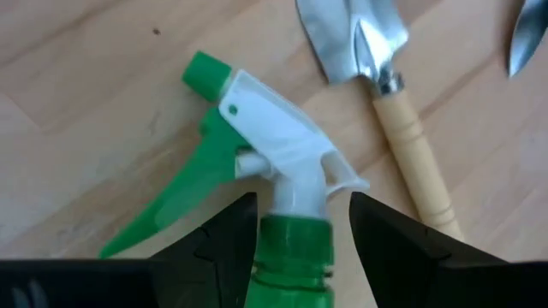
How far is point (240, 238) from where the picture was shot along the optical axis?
0.077 meters

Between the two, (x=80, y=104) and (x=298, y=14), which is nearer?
(x=80, y=104)

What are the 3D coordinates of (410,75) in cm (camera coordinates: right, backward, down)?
(6.9, -14.1, -4.1)

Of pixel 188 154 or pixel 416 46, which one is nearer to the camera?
pixel 188 154

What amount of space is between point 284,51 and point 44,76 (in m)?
0.089

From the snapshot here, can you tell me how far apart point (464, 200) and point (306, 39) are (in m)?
0.132

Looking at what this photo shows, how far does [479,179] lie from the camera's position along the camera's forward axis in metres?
0.165

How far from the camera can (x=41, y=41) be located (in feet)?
0.308

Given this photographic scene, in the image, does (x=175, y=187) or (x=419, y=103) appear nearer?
(x=175, y=187)

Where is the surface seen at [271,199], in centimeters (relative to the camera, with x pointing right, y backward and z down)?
(-0.2, -12.4, 1.9)

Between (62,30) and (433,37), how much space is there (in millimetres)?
164

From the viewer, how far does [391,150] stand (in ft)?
0.469

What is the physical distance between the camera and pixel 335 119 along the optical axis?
0.430 ft

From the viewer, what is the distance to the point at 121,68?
0.102 metres

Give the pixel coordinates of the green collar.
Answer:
(287, 244)

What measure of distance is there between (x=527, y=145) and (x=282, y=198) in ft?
0.576

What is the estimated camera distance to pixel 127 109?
4.11 inches

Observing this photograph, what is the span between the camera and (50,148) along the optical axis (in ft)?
0.324
